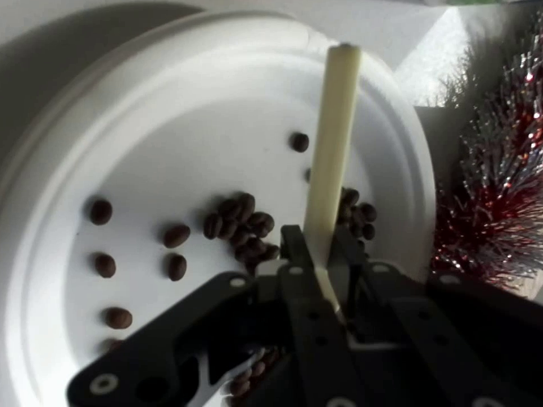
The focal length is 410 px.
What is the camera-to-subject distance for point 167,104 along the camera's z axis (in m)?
0.145

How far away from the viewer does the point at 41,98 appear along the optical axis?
0.131 m

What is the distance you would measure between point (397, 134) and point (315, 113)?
0.051 m

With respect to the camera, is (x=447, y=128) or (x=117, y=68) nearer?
(x=117, y=68)

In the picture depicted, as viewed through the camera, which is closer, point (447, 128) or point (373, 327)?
point (373, 327)

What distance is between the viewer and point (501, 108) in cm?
25.5

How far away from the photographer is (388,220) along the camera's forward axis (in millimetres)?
243

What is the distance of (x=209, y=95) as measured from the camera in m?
0.160

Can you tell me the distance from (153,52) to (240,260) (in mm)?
98

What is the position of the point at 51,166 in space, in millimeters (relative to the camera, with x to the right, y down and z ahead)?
(-65, -11, 118)

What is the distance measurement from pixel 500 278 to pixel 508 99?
104mm

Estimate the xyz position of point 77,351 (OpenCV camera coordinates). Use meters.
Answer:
(-0.072, 0.055, 0.148)

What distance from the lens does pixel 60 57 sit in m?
0.132

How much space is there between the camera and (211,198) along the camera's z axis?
17.4 cm

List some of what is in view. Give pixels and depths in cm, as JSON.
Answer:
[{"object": "spoon", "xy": [332, 136], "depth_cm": 14.2}, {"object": "white plate", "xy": [182, 152], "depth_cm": 16.1}]

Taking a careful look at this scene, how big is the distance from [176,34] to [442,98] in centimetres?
16.8

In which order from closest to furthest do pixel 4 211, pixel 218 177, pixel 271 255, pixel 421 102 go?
pixel 4 211, pixel 218 177, pixel 271 255, pixel 421 102

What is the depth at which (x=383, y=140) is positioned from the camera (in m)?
0.221
